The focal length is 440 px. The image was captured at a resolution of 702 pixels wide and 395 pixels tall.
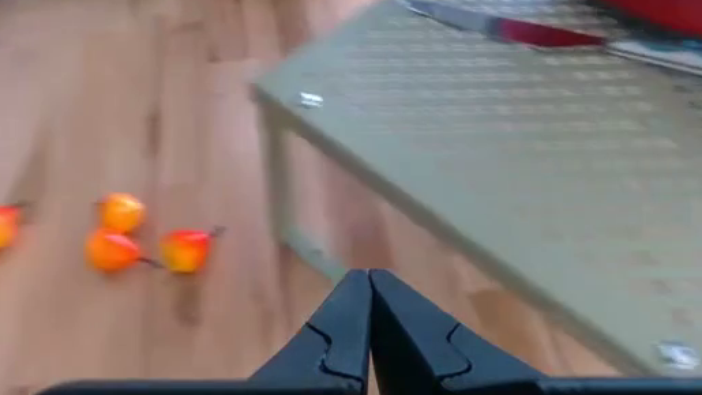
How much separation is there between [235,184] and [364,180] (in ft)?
0.660

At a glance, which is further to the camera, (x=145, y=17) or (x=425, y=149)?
(x=145, y=17)

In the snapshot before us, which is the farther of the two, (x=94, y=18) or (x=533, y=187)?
(x=94, y=18)

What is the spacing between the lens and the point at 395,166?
0.186 m

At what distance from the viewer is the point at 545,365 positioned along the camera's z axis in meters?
0.291

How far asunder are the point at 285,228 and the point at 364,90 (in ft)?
0.490

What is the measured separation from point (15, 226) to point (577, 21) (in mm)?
414

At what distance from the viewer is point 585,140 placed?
200 millimetres

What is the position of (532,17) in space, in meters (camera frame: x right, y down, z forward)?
(0.100, -0.100, 0.250)

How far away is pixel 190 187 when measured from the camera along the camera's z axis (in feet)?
1.186

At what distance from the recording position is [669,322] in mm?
153

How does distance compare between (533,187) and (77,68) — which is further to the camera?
(77,68)

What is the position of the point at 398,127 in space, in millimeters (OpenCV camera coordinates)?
(21, -31, 200)

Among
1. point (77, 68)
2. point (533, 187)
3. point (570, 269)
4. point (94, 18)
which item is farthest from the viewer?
point (94, 18)

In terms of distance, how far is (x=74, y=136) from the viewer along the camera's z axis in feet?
1.272

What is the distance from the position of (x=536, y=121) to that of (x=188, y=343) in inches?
9.80

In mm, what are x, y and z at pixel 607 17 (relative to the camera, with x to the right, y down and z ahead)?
(139, -98, 247)

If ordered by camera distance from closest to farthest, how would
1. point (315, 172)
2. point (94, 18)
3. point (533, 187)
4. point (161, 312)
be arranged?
point (533, 187) < point (161, 312) < point (315, 172) < point (94, 18)

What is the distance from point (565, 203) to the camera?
0.180 m

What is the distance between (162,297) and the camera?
0.306m

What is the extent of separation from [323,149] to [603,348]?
0.432 ft

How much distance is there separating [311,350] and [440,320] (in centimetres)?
2.4

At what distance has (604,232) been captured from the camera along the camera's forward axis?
173mm
